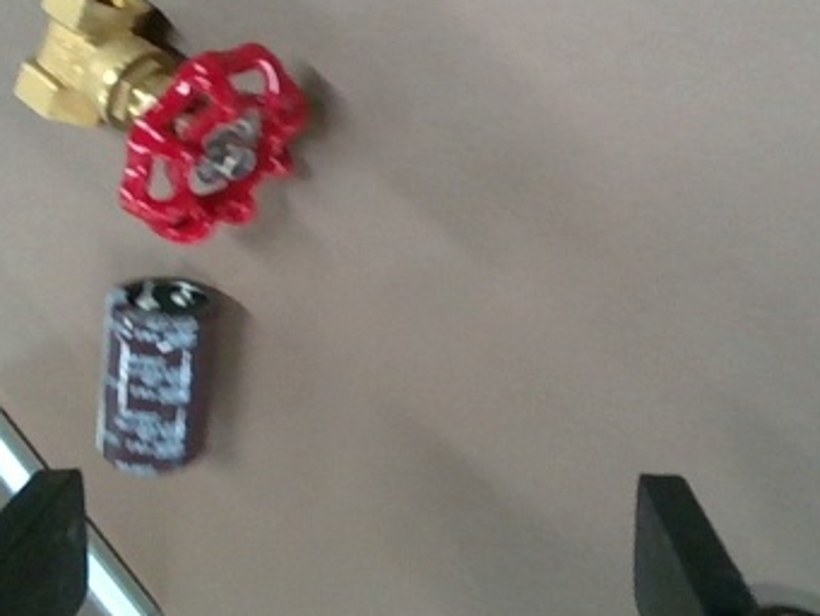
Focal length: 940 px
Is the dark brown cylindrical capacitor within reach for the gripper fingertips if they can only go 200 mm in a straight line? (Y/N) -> Y
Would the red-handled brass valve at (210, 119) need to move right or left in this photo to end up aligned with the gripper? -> right
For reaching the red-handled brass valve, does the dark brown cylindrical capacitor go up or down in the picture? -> up
